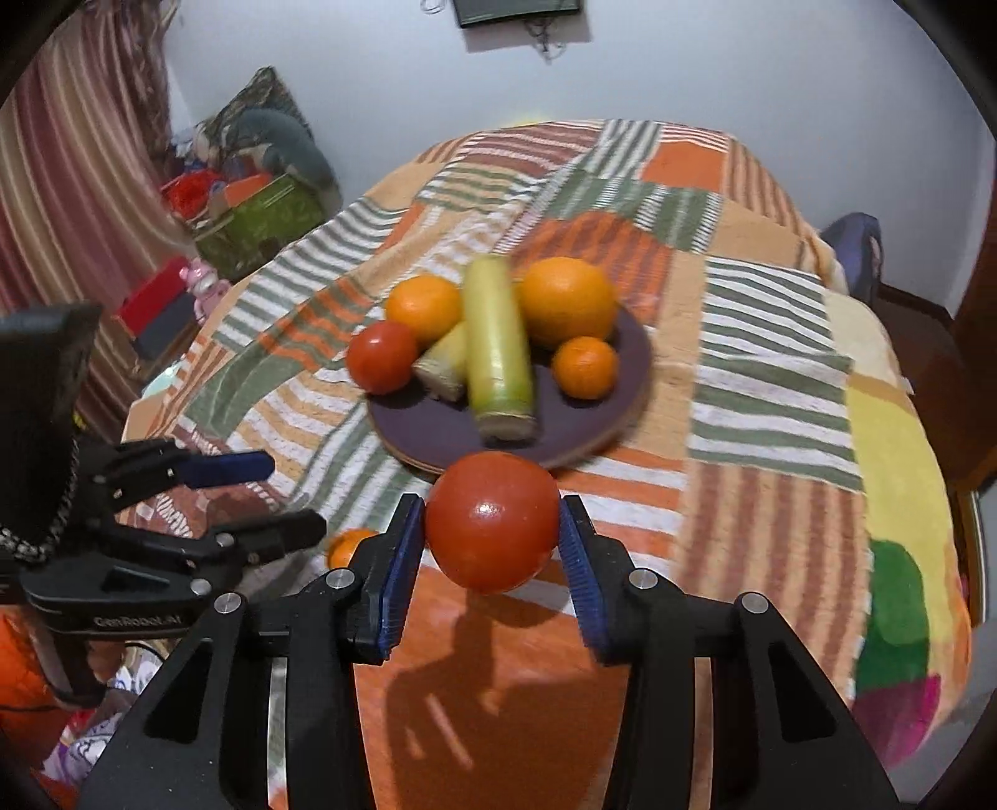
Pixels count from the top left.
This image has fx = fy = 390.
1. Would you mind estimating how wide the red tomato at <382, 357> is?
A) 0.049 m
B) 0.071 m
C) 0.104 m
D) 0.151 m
A
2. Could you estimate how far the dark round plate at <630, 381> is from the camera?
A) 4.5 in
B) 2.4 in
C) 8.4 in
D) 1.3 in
C
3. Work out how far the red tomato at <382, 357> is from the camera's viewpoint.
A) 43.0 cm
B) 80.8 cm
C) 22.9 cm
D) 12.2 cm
C
